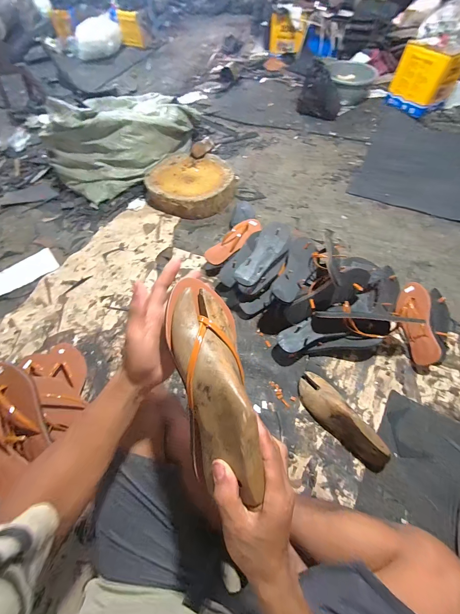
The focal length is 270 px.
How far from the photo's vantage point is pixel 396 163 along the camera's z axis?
4.274 feet

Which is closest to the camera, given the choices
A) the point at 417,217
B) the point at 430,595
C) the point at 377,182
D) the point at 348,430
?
the point at 430,595

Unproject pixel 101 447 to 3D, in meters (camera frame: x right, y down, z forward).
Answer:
(-0.159, 0.173, 0.339)

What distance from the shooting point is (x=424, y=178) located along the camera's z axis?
3.989 feet

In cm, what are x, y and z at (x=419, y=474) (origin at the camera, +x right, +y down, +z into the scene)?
(40.8, 35.9, 59.1)

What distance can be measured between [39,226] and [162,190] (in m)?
0.495

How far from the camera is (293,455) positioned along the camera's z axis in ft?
2.069

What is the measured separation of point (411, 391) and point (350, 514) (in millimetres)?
384

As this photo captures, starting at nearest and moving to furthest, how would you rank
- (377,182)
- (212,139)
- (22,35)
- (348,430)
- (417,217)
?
(348,430)
(417,217)
(377,182)
(212,139)
(22,35)

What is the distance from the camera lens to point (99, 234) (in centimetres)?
104.7

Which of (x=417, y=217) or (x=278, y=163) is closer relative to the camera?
(x=417, y=217)

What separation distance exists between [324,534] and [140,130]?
1343 millimetres

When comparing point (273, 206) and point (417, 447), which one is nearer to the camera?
point (417, 447)

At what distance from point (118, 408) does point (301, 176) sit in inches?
48.43

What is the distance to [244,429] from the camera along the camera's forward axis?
271 millimetres

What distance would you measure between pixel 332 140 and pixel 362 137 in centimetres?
15.7

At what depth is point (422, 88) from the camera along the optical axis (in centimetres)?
134.7

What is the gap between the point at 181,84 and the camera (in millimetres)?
2141

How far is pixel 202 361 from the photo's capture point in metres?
0.308

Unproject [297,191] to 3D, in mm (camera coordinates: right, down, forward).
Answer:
(291, -494, 1175)

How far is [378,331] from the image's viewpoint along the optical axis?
0.732 meters

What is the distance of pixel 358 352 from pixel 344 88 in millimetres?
1577

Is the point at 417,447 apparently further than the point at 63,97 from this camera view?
No
